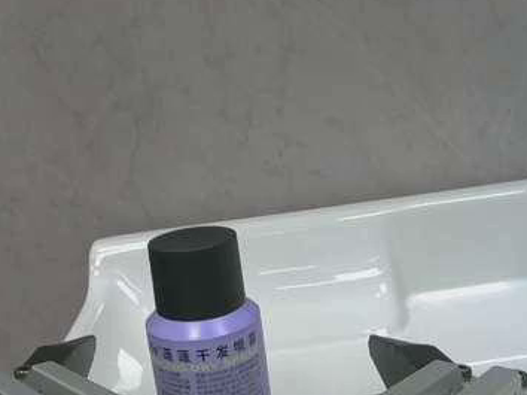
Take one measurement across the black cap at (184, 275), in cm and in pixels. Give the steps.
Real size ≈ 3.3 cm
Edges: (152, 280), (240, 267)
Apparent size = sqrt((240 - 152)^2 + (280 - 267)^2) = 89 px
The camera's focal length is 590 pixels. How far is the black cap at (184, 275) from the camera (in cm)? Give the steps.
Distance = focal length * real size / apparent size = 590 * 3.3 / 89 = 21.9 cm
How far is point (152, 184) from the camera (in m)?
0.459
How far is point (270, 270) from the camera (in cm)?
42.2
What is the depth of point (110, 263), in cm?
43.2
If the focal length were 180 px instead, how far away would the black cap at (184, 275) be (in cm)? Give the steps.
Distance = focal length * real size / apparent size = 180 * 3.3 / 89 = 6.7 cm
